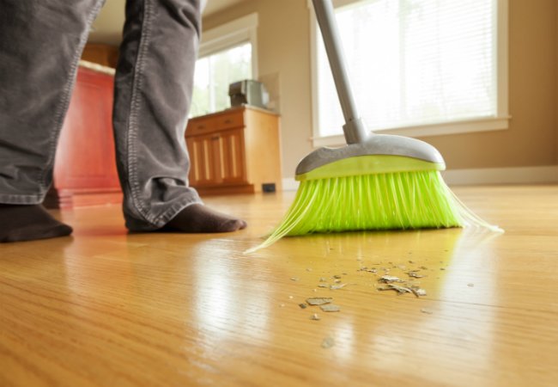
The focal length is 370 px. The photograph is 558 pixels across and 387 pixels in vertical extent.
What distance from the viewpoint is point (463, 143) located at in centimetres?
272

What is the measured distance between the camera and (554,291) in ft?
0.84

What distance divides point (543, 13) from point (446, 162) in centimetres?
110

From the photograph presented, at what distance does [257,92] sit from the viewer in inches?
131

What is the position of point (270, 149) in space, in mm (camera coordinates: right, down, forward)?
(-75, -405, 3395)

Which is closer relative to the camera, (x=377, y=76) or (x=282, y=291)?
(x=282, y=291)

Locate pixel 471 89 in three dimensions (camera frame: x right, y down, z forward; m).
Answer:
(1.39, -0.75, 2.66)

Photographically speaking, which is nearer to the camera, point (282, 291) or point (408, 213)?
point (282, 291)

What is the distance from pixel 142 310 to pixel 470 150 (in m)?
2.90

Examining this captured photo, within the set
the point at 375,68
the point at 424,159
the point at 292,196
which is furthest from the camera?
the point at 375,68

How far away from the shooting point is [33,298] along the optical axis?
0.29 m

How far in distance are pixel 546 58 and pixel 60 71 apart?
111 inches

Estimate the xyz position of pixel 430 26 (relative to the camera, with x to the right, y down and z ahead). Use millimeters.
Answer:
(1130, -1245, 2762)

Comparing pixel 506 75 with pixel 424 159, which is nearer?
pixel 424 159

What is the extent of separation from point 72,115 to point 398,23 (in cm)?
240

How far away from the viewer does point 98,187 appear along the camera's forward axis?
211cm

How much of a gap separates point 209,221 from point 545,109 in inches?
105

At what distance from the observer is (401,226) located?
592mm

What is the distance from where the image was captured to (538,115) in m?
2.47

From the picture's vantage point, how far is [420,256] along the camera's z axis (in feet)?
1.27

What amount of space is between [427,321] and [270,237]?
32 cm

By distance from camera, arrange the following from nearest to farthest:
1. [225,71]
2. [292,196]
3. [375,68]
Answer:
[292,196], [375,68], [225,71]

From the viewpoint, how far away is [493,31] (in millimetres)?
2537
